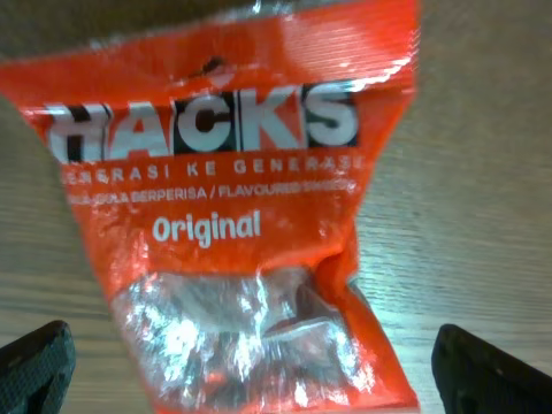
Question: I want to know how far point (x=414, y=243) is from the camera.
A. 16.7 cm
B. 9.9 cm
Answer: A

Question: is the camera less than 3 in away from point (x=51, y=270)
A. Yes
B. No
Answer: B

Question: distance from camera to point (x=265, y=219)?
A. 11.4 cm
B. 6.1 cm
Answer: A

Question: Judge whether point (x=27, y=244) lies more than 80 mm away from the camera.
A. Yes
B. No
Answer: A

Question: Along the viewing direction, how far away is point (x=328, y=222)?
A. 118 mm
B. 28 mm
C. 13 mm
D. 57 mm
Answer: A

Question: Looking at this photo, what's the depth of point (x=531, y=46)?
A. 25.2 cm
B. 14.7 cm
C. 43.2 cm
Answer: B

